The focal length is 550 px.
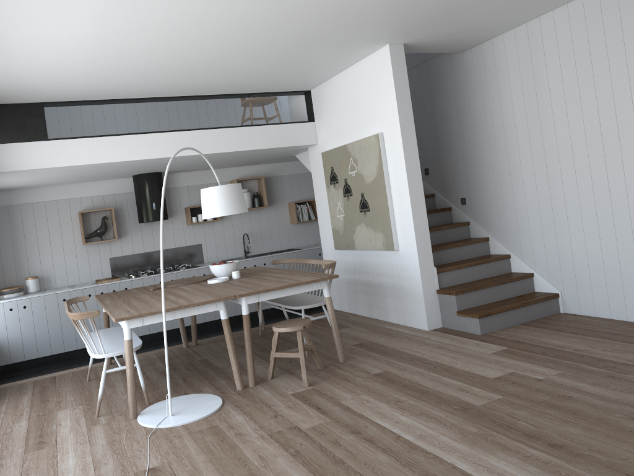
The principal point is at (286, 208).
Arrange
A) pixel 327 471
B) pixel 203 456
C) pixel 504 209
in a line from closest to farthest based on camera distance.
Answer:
pixel 327 471, pixel 203 456, pixel 504 209

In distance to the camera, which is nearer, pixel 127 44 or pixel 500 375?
pixel 500 375

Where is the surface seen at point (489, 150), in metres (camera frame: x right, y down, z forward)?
(2.22, -0.63, 5.96)

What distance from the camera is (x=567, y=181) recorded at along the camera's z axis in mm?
5120

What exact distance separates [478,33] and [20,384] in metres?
5.78

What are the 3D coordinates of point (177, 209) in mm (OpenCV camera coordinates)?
(-1611, 8, 8154)

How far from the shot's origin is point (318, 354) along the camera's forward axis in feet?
16.6

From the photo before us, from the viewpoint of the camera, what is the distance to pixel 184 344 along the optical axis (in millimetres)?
6110

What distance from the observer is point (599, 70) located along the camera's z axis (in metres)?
4.70

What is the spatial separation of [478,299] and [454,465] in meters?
2.85

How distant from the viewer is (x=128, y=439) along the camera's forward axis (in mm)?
3619

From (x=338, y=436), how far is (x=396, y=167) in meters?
3.00

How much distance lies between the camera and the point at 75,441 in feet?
12.2

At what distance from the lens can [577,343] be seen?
4.33 metres

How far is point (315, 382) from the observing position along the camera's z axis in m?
4.26

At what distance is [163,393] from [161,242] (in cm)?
135

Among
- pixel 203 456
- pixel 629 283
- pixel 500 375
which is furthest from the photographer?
pixel 629 283

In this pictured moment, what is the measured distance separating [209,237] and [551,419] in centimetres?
595

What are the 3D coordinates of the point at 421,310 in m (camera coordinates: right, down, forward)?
(1.35, 1.01, 5.43)

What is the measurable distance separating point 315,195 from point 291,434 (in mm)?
4224

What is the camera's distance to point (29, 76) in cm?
483

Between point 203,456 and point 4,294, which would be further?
point 4,294

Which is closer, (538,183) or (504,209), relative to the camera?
(538,183)
